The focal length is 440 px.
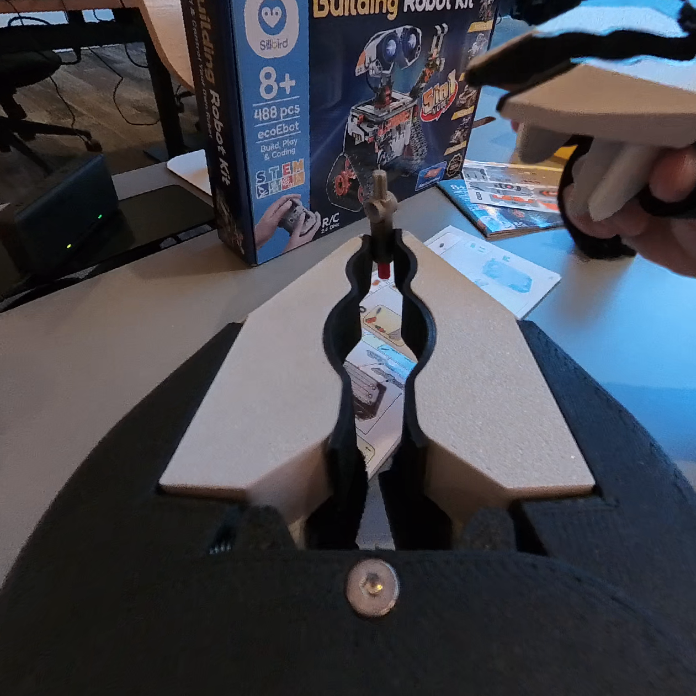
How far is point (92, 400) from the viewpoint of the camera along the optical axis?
0.992 feet

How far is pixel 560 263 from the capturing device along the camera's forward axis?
0.413 m

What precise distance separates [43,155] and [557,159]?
7.877ft

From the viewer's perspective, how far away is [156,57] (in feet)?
5.418

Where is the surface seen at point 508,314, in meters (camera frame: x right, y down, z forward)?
(0.036, -0.008, 0.095)

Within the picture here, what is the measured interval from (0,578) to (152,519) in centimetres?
22.6

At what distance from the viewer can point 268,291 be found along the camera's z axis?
377 mm

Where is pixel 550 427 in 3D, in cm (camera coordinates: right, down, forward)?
(3.4, 1.2, 7.3)

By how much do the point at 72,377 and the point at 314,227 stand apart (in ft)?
0.738

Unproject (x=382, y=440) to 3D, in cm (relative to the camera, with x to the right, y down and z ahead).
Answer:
(2.3, 4.9, 26.8)

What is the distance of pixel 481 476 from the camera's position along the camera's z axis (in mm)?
68

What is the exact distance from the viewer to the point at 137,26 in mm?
1325

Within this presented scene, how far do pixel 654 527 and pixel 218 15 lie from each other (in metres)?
0.320

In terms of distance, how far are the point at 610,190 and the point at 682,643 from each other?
143 millimetres

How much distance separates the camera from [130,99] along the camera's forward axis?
2764 millimetres

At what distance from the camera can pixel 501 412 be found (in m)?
0.076

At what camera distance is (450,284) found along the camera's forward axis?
0.104m
